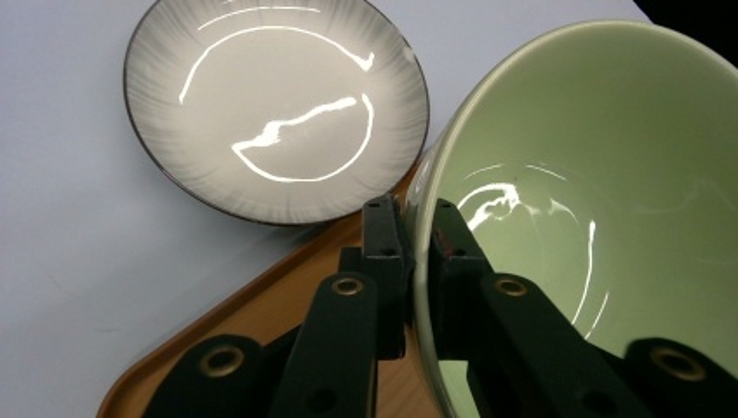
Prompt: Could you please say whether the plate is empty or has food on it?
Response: The plate is empty.

Prompt: What's the 3D distance the grey plate at pixel [270, 105] to point [444, 225]? Roughly is fine.
Response: approximately 0.19 m

Prompt: depth from camera for point [164, 249]
Roughly is fine.
Response: approximately 0.21 m

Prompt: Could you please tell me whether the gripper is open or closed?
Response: The gripper is closed on the rim of a green bowl.

Prompt: How far is point [585, 75] from where the picture was taken? Roughly is fine.
Response: approximately 0.13 m

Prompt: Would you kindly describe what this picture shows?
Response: A black gripper is holding the rim of a light green bowl above a brown wooden tray, with a grey, dark-rimmed plate nearby on a white surface.

Prompt: Find the real distance, not the image one, between point [502, 260] and point [164, 249]. Roughly is fine.
Response: approximately 0.18 m

